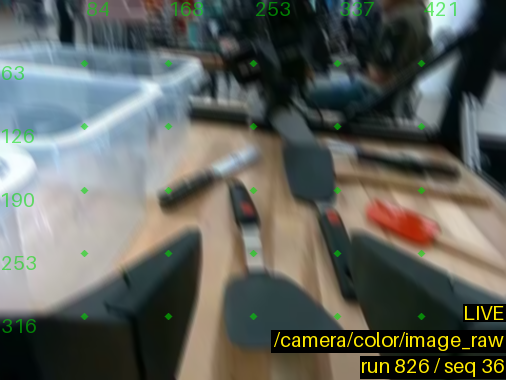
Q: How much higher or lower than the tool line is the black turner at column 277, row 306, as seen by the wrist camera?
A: down 122mm
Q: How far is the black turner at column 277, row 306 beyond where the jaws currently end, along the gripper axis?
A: ~128mm
